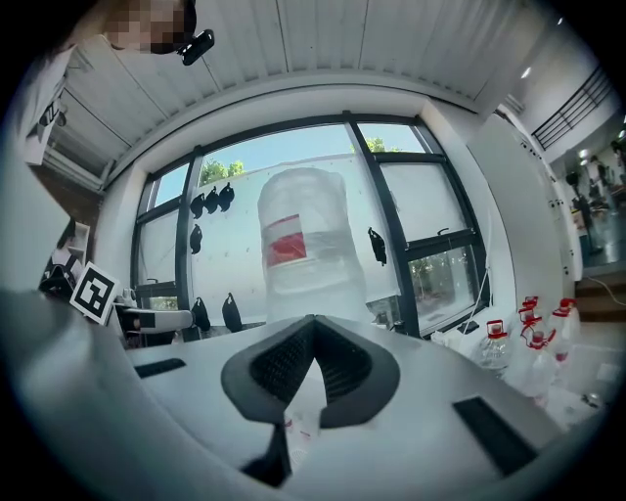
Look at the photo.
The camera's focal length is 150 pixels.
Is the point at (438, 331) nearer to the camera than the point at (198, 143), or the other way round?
the point at (438, 331)
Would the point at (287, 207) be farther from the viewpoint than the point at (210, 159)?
nope
